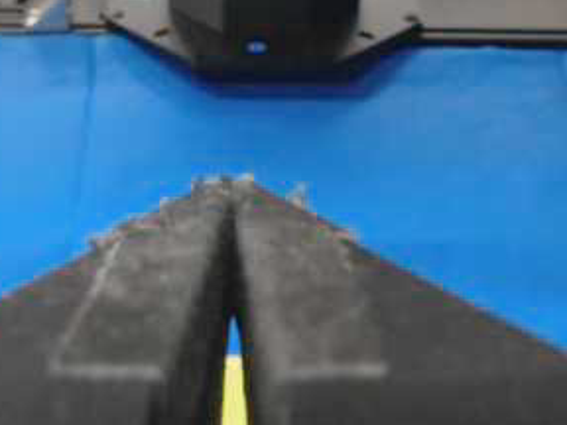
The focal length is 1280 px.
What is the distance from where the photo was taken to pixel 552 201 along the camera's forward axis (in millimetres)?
721

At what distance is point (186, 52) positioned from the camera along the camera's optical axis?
0.825 m

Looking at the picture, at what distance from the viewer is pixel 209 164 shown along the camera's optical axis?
0.750 m

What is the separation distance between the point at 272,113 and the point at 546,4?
263 millimetres

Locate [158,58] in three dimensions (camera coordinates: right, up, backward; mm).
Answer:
(-85, 105, -865)

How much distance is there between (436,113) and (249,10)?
13.6 cm

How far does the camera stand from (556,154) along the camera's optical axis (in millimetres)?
765

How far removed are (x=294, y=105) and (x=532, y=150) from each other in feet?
0.500

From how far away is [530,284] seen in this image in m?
0.644

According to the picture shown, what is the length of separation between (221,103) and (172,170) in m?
0.089

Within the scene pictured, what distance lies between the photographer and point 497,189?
0.731m

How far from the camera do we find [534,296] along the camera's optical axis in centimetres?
63.5

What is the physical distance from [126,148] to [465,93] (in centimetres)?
22.6

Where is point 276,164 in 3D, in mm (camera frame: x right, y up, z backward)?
(-4, 28, -751)

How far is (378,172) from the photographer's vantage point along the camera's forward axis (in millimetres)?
746

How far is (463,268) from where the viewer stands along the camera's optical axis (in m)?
0.655

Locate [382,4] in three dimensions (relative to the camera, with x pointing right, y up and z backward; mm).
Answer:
(69, 144, -886)
